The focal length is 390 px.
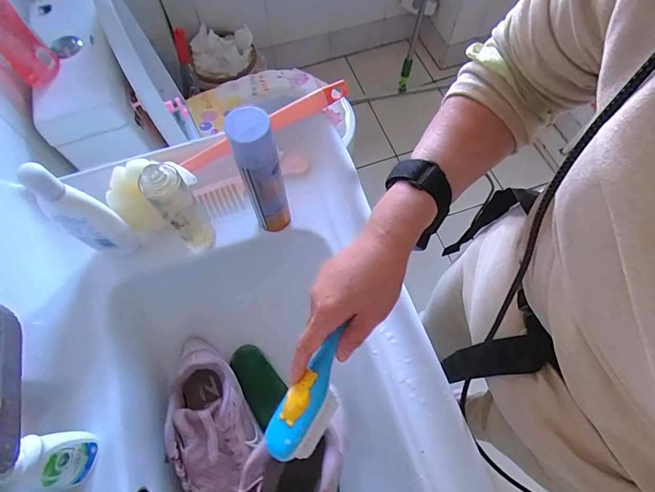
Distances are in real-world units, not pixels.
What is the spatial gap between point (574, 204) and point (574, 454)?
0.736ft

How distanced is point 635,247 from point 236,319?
45.9 cm

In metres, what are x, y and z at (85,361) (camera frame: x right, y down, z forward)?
(-0.280, 0.133, 0.447)

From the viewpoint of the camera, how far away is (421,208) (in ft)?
1.035

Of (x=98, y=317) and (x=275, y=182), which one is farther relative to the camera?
(x=98, y=317)

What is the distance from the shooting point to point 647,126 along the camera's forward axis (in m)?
0.166

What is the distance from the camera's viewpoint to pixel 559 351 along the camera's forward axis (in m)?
0.285

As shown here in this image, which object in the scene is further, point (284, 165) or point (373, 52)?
point (373, 52)

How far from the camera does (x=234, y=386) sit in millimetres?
491

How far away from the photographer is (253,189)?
0.419m

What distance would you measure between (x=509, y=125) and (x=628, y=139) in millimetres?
170

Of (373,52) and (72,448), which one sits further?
(373,52)

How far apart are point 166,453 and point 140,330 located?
14.8 centimetres

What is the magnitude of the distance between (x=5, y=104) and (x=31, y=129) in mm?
45

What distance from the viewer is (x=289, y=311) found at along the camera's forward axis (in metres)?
0.549

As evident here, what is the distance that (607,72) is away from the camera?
19.6 centimetres

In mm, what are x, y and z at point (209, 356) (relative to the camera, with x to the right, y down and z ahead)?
(-153, 143, 500)

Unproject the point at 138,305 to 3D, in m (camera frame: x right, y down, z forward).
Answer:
(-0.236, 0.074, 0.485)

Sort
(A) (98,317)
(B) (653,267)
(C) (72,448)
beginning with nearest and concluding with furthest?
1. (B) (653,267)
2. (C) (72,448)
3. (A) (98,317)

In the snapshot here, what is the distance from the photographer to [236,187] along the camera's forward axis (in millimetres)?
533

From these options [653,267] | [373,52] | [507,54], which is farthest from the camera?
[373,52]

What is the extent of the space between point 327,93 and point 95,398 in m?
0.476

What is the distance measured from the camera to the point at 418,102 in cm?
154.0
